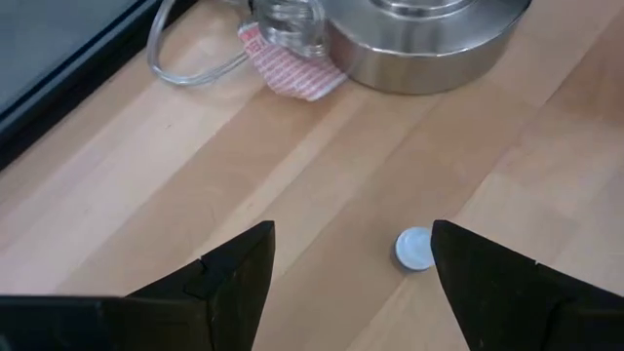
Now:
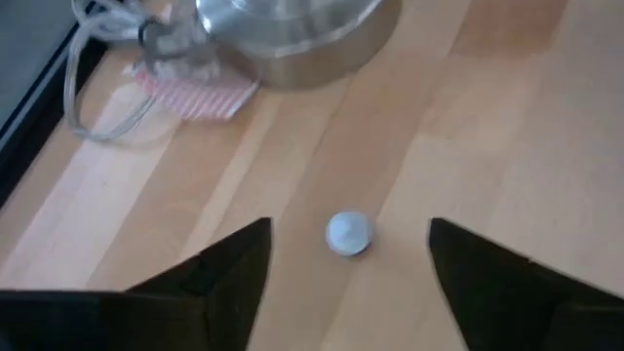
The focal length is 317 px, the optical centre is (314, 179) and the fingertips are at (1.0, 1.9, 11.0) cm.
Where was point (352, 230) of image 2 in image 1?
[421, 246]
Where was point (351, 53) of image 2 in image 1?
[446, 72]
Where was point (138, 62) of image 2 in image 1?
[249, 20]
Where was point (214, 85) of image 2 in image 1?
[312, 63]
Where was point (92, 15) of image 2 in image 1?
out of view
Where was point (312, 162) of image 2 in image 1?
[382, 167]
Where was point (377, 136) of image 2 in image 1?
[453, 161]
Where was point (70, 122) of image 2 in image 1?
[150, 57]
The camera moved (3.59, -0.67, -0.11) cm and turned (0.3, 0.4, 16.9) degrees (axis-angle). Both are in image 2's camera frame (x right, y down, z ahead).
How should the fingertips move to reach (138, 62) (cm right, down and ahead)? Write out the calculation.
Same point in image 1: (249, 20)
Lens distortion: small
Corrected for the turn = (249, 20) rotated by (-0.3, -0.4, -16.9) degrees = (204, 48)
Shift in x = 204 - 138 = 66 px
Pixels from centre = 204 - 314 = -110 px
Depth = (focal length × move right - pixels from centre × move ahead) / shift = (317 × 3.59 - (-110) × (-0.11)) / 66 = (1138.03 - 12.1) / 66 = 1125.93 / 66 = 17.1 cm
Right of the camera = (x - centre x) × depth / focal length = (138 - 314) × 17.1 / 317 = -9.5 cm
Down from the camera = (y - centre y) × depth / focal length = (62 - 179) × 17.1 / 317 = -6.3 cm
From the fingertips = (right, down, depth) - fingertips = (-9.5, -6.3, 17.1) - (1.0, 1.9, 11.0) = (-10.5, -8.2, 6.1) cm
If I closed now, would that point be between the fingertips? no
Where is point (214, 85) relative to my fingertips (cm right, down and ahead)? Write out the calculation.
Same point in image 1: (312, 63)
Lens distortion: small
Corrected for the turn = (312, 63) rotated by (-0.3, -0.4, -16.9) degrees = (276, 71)
Shift in x = 276 - 214 = 62 px
Pixels from centre = 276 - 314 = -38 px
Depth = (focal length × move right - pixels from centre × move ahead) / shift = (317 × 3.59 - (-38) × (-0.11)) / 62 = (1138.03 - 4.18) / 62 = 1133.85 / 62 = 18.3 cm
Right of the camera = (x - centre x) × depth / focal length = (214 - 314) × 18.3 / 317 = -5.8 cm
Down from the camera = (y - centre y) × depth / focal length = (85 - 179) × 18.3 / 317 = -5.4 cm
From the fingertips = (right, down, depth) - fingertips = (-5.8, -5.4, 18.3) - (1.0, 1.9, 11.0) = (-6.8, -7.3, 7.3) cm
If I closed now, would that point be between the fingertips? no
